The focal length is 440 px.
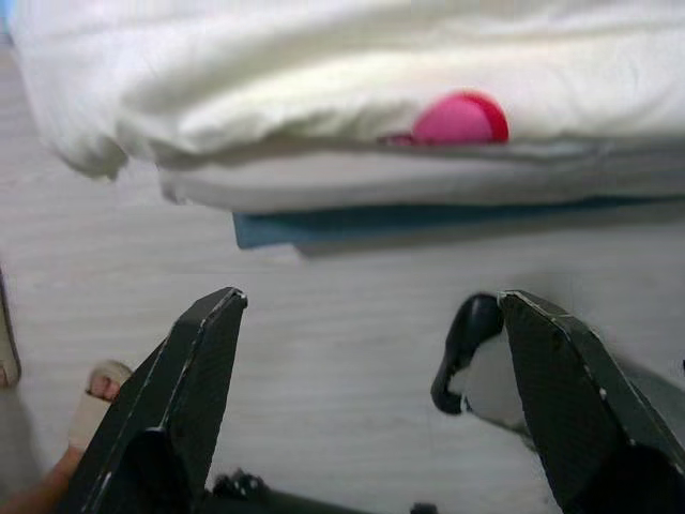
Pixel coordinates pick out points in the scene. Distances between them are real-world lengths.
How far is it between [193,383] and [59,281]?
97.2cm

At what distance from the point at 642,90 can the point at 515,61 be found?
8.7cm

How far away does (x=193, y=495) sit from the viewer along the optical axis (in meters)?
0.075

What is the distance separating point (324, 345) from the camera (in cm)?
74.6

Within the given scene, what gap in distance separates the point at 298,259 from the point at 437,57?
0.503m

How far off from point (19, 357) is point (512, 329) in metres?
1.087

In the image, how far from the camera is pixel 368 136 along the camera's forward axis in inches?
11.65

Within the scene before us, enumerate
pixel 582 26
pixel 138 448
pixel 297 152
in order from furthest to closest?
pixel 297 152 → pixel 582 26 → pixel 138 448

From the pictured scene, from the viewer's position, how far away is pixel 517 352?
0.102 m

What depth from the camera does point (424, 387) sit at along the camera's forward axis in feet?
2.358

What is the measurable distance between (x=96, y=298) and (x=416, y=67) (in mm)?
816

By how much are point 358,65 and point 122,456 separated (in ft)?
0.851

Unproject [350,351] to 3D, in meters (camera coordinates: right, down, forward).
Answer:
(0.006, 0.160, 0.738)

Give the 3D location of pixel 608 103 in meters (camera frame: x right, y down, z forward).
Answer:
(0.167, -0.098, 0.276)

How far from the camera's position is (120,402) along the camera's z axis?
0.230ft

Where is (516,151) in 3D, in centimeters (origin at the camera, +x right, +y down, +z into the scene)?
(11.4, -7.1, 29.3)

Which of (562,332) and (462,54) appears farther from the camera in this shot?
(462,54)

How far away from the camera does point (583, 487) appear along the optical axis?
74 mm

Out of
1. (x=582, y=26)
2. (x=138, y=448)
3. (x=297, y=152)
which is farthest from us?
(x=297, y=152)

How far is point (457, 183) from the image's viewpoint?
0.309m

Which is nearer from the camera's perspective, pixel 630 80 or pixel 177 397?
pixel 177 397

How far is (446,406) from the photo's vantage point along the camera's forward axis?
2.344 feet

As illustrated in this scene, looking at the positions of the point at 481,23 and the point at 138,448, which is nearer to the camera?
the point at 138,448
